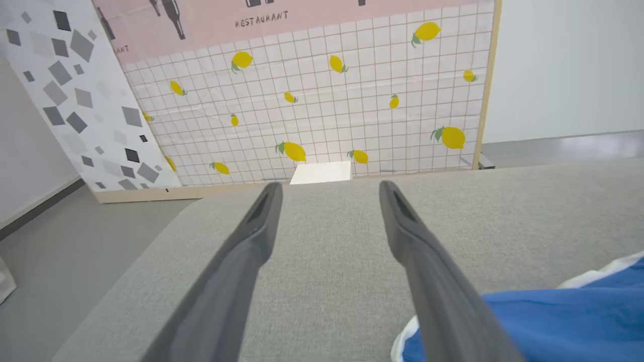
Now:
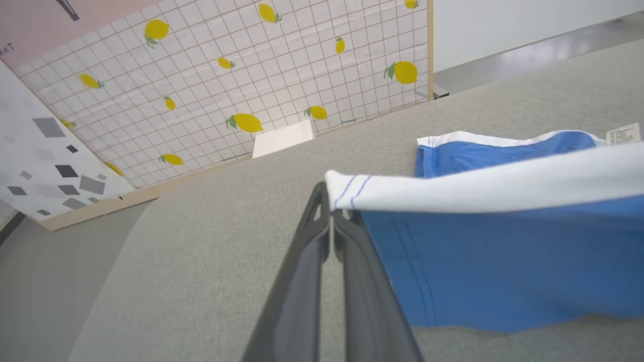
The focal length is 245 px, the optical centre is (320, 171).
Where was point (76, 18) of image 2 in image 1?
[183, 38]
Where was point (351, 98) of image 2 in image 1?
[395, 150]
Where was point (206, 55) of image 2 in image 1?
[276, 88]
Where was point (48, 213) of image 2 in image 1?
[104, 187]
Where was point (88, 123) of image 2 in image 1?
[164, 121]
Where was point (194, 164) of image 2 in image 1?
[237, 177]
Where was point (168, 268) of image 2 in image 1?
[196, 260]
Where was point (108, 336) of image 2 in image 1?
[129, 303]
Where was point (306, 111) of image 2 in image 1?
[349, 153]
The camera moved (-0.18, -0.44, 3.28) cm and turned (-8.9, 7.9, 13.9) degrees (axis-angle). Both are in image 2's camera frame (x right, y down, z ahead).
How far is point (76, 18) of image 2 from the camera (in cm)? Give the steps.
In image 1: (183, 38)
Lens distortion: too large to triangulate
Estimated depth ≈ 61.8 cm
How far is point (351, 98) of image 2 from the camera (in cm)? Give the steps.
In image 1: (395, 150)
Lens distortion: small
Without the rotation = (395, 150) rotated by (8.9, -7.9, -13.9) degrees = (350, 99)
Disparity in x = 350 - 351 = -1 px, too small to triangulate
Estimated depth ≈ 88.5 cm
